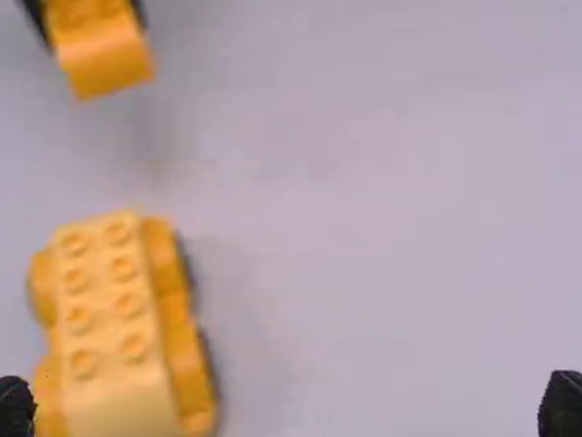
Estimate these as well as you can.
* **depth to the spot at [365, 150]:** 28.5 cm
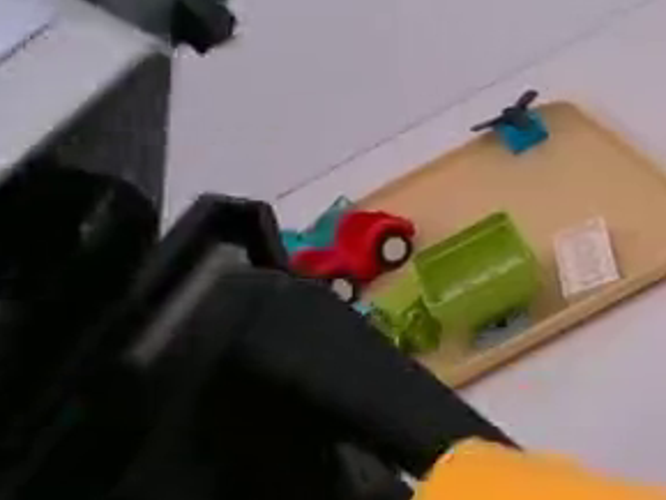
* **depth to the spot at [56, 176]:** 10.0 cm
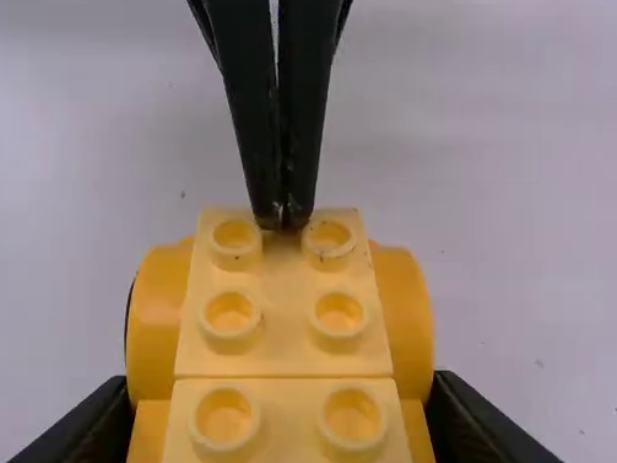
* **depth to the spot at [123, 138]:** 17.2 cm
